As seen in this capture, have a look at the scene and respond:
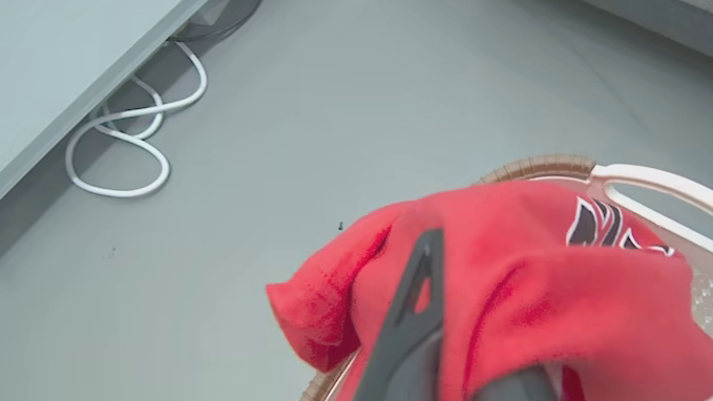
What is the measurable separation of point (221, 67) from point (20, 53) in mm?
197

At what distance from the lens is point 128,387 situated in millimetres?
516

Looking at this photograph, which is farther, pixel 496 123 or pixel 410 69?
pixel 410 69

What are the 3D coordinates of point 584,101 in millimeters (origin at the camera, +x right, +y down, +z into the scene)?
(223, -99, 474)

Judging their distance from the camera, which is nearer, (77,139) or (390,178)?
(390,178)

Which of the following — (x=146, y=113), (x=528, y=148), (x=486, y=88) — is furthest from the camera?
(x=146, y=113)

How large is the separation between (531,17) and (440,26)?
10.4 centimetres

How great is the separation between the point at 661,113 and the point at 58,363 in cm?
63.1

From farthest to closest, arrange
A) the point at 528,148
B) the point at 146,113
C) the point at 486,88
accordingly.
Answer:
the point at 146,113 → the point at 486,88 → the point at 528,148

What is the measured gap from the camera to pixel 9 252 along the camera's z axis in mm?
651

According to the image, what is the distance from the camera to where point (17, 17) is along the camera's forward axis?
0.528 meters

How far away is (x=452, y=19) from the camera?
0.580m

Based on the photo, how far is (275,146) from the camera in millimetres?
585

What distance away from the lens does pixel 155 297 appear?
0.550 meters

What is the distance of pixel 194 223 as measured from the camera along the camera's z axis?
1.888ft

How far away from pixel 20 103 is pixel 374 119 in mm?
342

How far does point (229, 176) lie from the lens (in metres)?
0.588

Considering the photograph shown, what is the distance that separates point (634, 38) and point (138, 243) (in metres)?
0.560

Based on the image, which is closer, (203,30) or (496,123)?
(496,123)

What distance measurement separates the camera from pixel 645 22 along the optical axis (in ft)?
1.346

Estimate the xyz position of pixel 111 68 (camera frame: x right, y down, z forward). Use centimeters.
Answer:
(-25.5, -14.1, 60.9)

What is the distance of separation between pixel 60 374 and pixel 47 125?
9.86 inches

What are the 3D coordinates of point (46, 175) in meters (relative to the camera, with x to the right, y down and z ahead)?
(-0.358, -0.029, 0.683)
